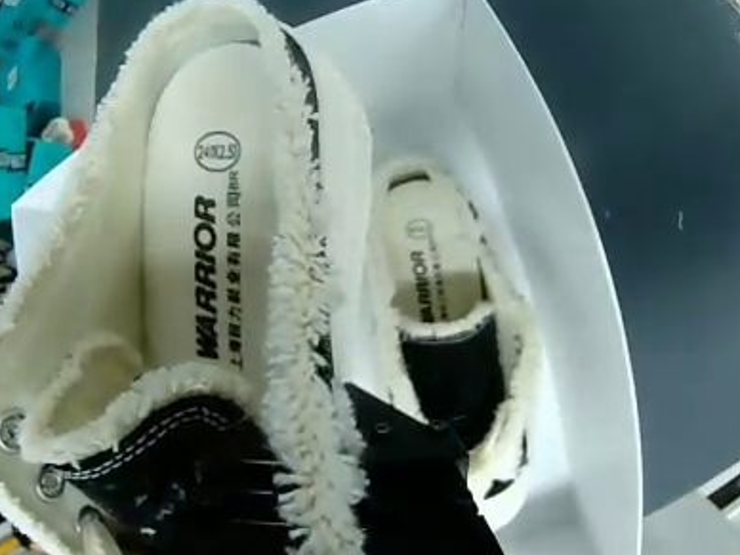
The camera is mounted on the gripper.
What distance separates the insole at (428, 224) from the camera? ~0.224m
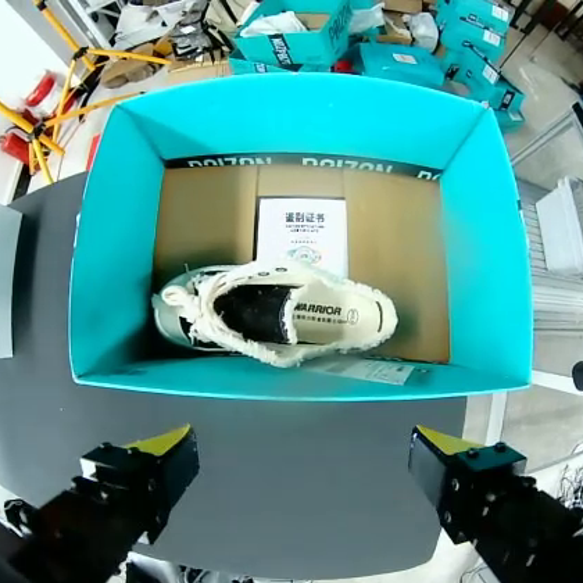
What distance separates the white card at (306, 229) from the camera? ~0.346m
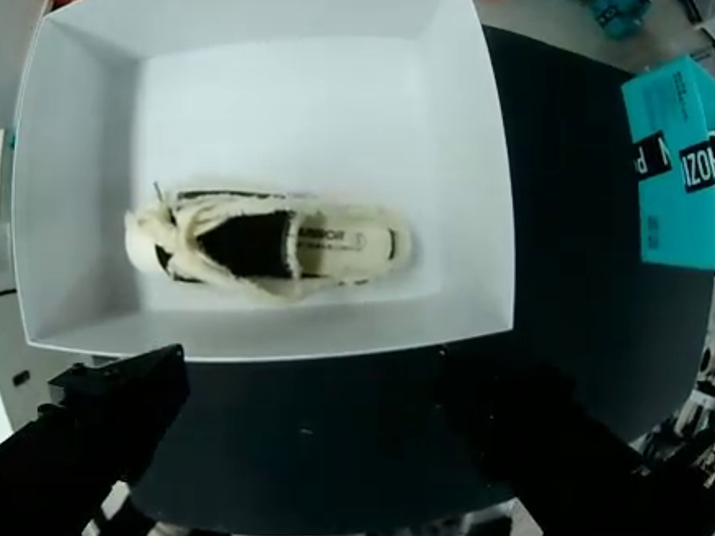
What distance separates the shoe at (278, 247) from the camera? ~0.278m
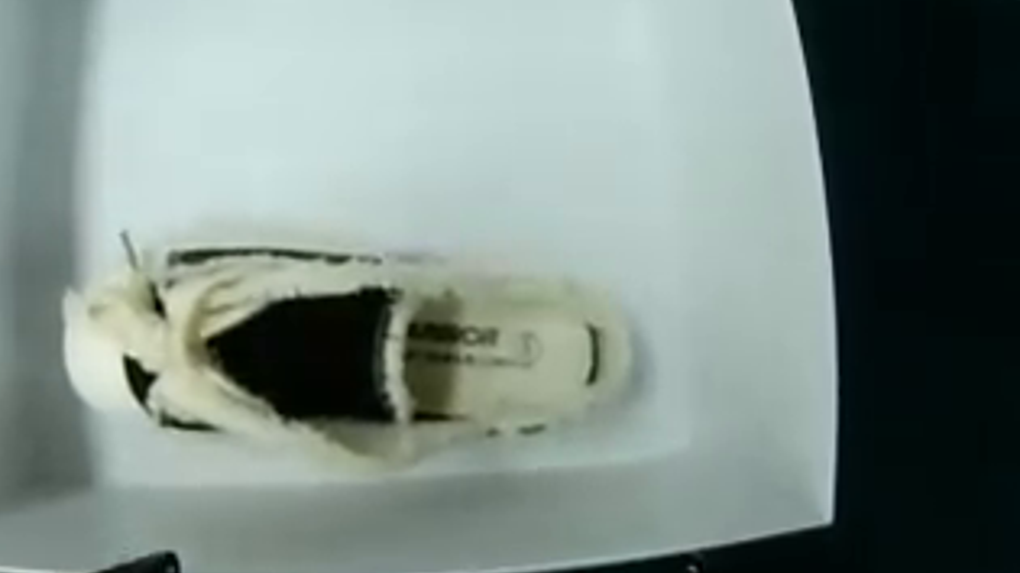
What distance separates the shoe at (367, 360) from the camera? ~0.277m
